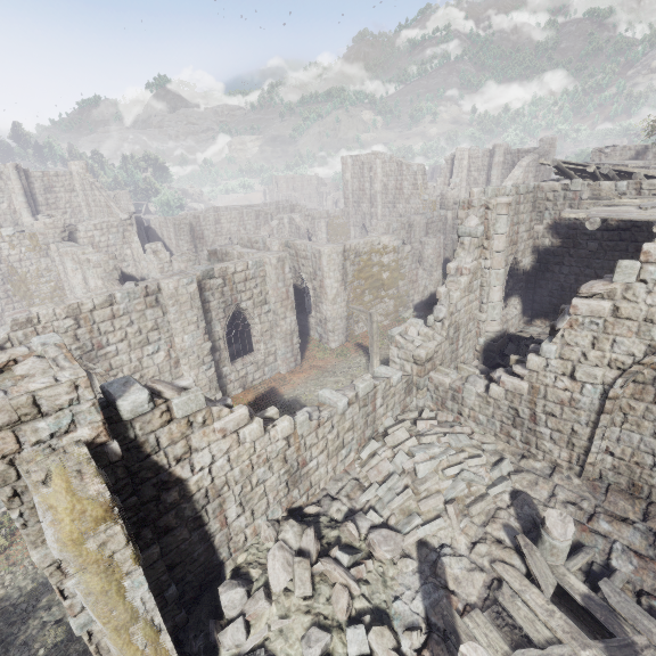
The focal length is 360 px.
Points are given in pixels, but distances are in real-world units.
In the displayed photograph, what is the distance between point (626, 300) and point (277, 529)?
9234mm

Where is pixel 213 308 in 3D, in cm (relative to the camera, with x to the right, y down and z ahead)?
(-510, -91, 1651)

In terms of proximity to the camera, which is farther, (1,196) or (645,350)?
(1,196)

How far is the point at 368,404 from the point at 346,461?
5.69 feet

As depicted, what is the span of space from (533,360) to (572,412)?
5.20ft

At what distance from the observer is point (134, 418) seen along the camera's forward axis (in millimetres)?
5897

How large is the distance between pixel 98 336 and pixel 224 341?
16.9 feet

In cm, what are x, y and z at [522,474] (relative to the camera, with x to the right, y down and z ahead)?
(513, 385, 948)

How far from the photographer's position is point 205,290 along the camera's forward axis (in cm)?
1605

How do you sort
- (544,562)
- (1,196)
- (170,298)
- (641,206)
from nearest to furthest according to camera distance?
1. (544,562)
2. (641,206)
3. (170,298)
4. (1,196)

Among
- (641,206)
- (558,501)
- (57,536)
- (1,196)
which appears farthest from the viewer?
(1,196)

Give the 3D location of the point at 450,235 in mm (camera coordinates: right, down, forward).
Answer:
(12354, -9376, 36050)

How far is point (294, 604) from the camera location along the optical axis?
6794 millimetres

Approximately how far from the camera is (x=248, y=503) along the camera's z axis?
8.06 metres

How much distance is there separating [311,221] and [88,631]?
4051cm

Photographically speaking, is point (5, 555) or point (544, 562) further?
point (5, 555)

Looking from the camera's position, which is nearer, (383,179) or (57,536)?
(57,536)

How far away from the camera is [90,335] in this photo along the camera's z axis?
13.4 meters

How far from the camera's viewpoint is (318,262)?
20788 millimetres

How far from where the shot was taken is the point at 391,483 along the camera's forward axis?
30.4 feet

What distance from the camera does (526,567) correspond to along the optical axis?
24.5 ft

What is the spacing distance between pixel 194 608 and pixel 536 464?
8956mm

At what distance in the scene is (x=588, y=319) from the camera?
8.15 meters
